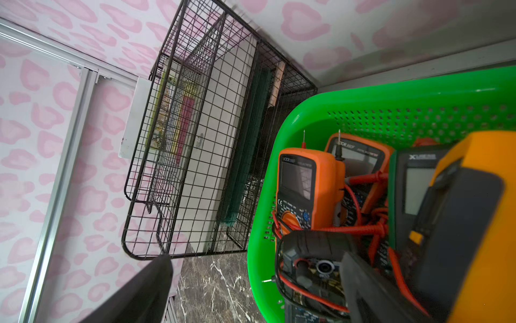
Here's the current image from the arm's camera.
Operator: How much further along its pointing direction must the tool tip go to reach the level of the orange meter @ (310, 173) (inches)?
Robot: ~4.0in
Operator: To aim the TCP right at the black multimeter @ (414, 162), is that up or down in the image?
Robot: Up
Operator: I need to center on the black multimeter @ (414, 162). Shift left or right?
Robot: Right
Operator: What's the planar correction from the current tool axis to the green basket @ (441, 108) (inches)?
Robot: Right 5.7in, up 2.3in
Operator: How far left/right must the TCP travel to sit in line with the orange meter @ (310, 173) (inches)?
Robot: Right 2.2in
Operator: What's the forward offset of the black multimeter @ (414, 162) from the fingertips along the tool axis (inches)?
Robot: ~2.6in
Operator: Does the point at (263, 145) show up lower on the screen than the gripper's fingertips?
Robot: No
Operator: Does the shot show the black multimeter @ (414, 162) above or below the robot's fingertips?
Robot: Above
